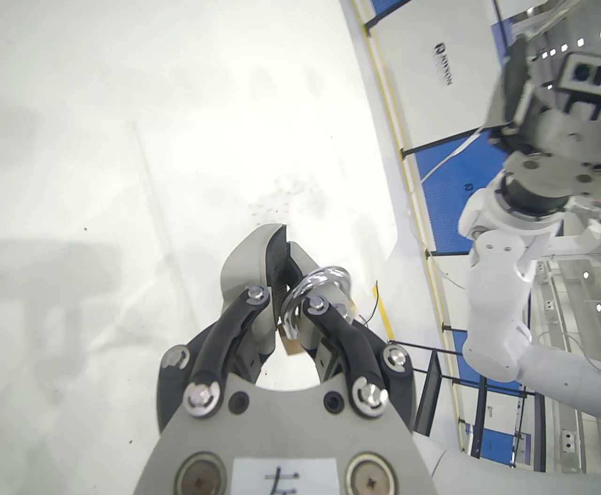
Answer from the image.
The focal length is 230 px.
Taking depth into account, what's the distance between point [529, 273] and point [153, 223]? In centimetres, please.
44.7
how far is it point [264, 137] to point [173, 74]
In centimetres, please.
10.5
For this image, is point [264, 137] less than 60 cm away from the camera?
yes
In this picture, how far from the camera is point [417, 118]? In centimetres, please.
237.5
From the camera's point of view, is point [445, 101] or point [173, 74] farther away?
point [445, 101]
